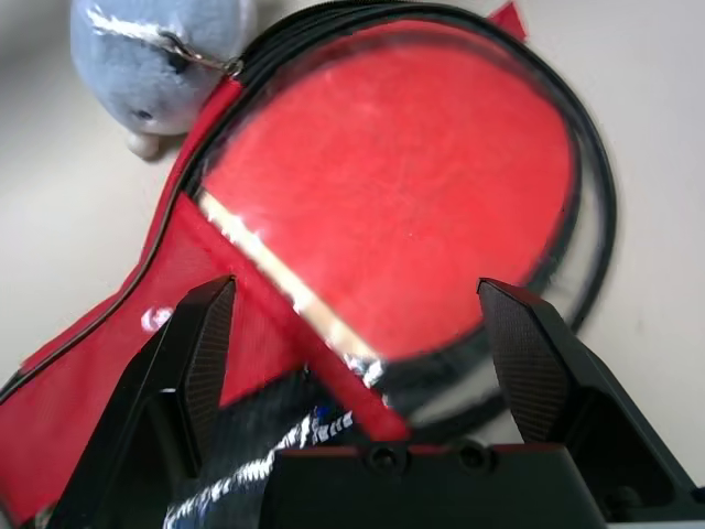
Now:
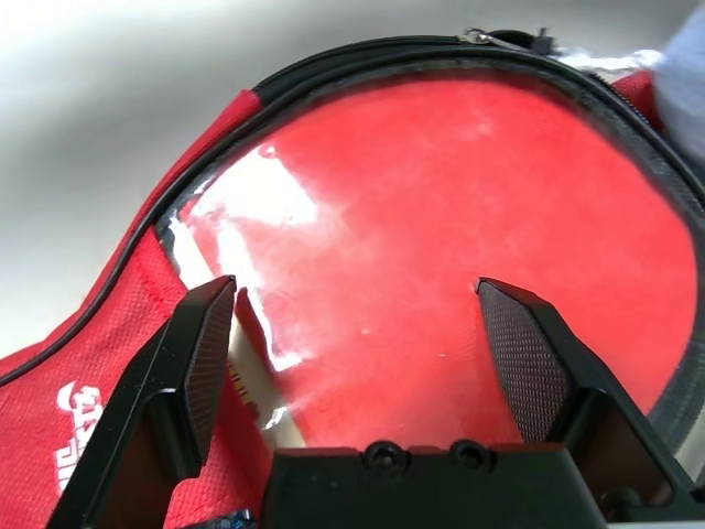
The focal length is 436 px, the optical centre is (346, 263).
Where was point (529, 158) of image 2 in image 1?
[450, 97]
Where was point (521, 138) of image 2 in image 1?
[442, 86]
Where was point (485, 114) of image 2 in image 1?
[412, 74]
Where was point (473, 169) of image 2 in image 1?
[413, 111]
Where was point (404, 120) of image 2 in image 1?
[358, 90]
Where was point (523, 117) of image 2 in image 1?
[440, 72]
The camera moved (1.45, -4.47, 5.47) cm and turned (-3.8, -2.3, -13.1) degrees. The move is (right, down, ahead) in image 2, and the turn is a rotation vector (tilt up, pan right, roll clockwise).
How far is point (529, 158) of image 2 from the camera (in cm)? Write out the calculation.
In image 1: (450, 97)
Lens distortion: small
Corrected for the turn = (450, 97) rotated by (3.8, 2.3, 13.1) degrees = (511, 92)
Parallax in y = 92 − 158 = -66 px
Pixels from centre = 92 − 263 = -171 px
Depth = (focal length × move down − pixels from centre × move ahead) / parallax = (436 × (-4.47) − (-171) × 5.47) / (-66) = (-1948.92 − (-935.37)) / (-66) = -1013.55 / (-66) = 15.4 cm
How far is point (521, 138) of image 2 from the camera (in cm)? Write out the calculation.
In image 1: (442, 86)
Lens distortion: small
Corrected for the turn = (442, 86) rotated by (3.8, 2.3, 13.1) degrees = (506, 79)
Parallax in y = 79 − 138 = -59 px
Pixels from centre = 79 − 263 = -184 px
Depth = (focal length × move down − pixels from centre × move ahead) / parallax = (436 × (-4.47) − (-184) × 5.47) / (-59) = (-1948.92 − (-1006.48)) / (-59) = -942.44 / (-59) = 16.0 cm
